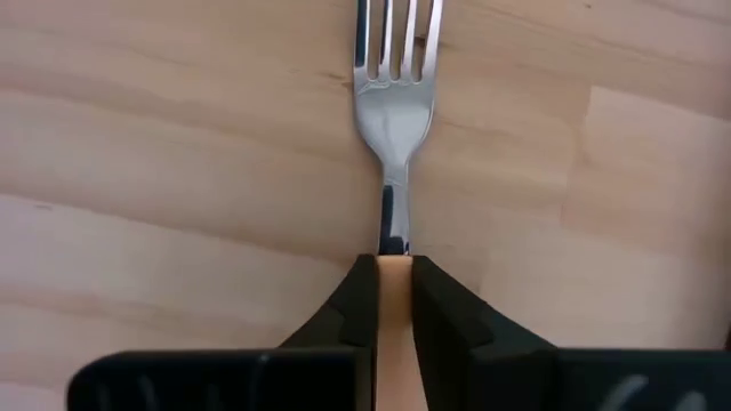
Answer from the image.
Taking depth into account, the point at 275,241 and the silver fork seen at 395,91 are 54 millimeters apart.
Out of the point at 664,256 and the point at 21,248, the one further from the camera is the point at 664,256.
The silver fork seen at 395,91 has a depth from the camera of 103 millimeters.
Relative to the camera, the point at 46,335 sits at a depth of 99 millimeters.
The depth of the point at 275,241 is 105 millimeters.
